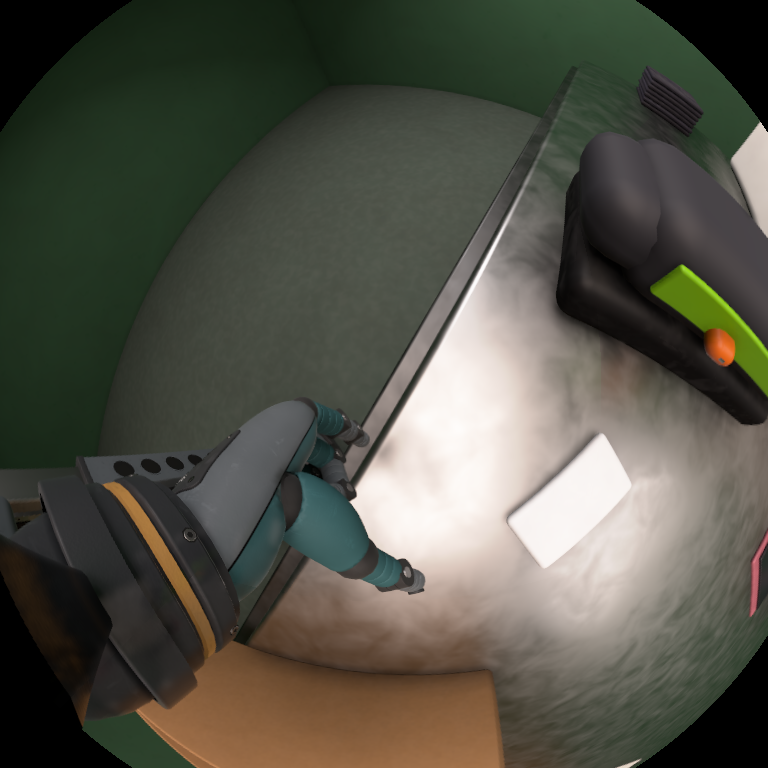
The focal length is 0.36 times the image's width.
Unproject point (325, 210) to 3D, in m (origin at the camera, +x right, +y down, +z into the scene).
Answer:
(-0.306, -0.907, 1.229)

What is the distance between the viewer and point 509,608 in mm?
208

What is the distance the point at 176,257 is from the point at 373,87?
7.062ft

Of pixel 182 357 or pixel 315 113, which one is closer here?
pixel 182 357

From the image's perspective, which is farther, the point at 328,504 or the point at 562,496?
the point at 562,496

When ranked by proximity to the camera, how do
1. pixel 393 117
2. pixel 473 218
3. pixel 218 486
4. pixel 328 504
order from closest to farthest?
pixel 218 486 < pixel 328 504 < pixel 473 218 < pixel 393 117

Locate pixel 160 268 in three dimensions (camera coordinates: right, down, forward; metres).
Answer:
(-1.697, -0.877, 1.488)

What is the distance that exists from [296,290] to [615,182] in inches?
49.53

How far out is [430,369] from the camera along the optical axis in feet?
0.840

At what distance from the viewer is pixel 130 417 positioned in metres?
1.374

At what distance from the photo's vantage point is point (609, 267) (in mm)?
170

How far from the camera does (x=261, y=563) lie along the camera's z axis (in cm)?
6.3

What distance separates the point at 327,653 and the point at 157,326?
1.999m

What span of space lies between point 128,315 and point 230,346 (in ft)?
4.015

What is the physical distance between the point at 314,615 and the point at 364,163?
1.837 m

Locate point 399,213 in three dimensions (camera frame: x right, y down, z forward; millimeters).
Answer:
(74, -812, 1146)

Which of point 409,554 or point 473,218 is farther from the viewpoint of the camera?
point 473,218

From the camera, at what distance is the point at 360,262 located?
1.147 metres

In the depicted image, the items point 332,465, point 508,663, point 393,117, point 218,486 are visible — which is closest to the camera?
point 218,486

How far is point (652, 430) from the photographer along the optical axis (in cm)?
20.0

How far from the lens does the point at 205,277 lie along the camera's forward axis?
52.84 inches

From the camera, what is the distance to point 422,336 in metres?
0.312

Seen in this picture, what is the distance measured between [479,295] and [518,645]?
40.9cm
